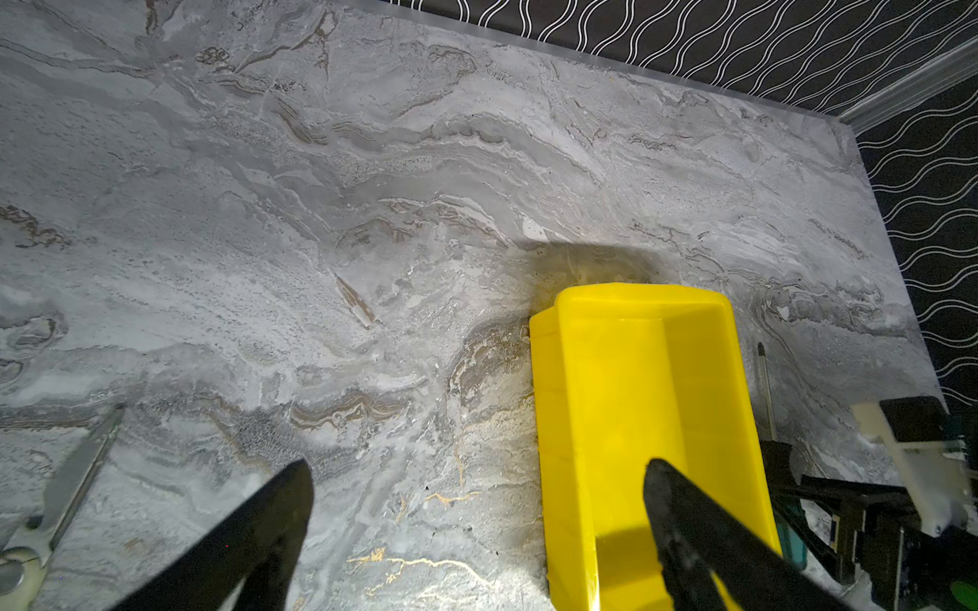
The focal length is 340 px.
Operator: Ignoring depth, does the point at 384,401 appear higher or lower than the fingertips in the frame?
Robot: The point at 384,401 is higher in the frame.
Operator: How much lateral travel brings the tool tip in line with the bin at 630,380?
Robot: 0.152 m to the right or so.
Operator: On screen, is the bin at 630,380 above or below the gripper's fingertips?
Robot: In the image, the bin at 630,380 is above the gripper's fingertips.
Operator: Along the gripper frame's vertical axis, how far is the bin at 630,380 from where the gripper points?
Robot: Shift 0.142 m down.
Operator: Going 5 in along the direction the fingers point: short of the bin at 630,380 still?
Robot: Yes
